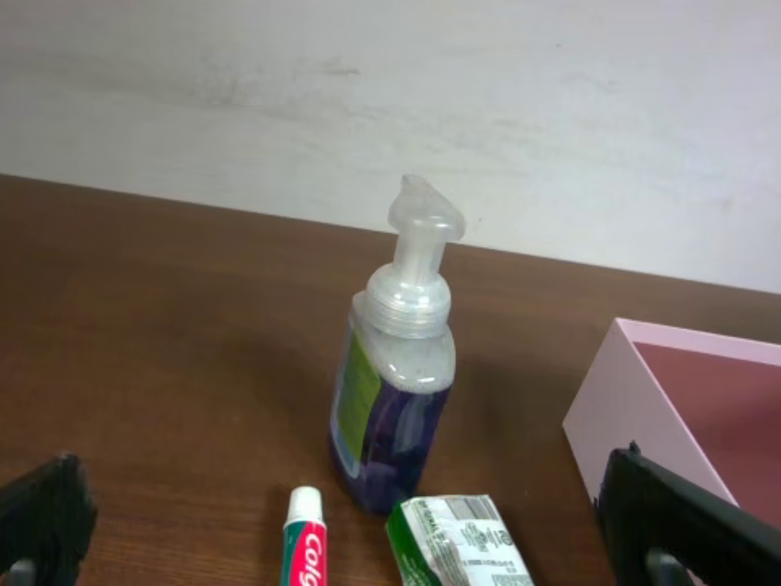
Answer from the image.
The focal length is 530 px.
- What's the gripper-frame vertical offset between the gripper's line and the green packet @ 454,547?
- I'd say 13.5 cm down.
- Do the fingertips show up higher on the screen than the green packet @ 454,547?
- Yes.
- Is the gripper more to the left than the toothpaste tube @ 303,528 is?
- No
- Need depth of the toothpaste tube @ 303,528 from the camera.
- 25.0 cm from the camera.
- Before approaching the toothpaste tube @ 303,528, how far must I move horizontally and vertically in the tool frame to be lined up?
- Shift 2.2 cm left and 13.7 cm down.
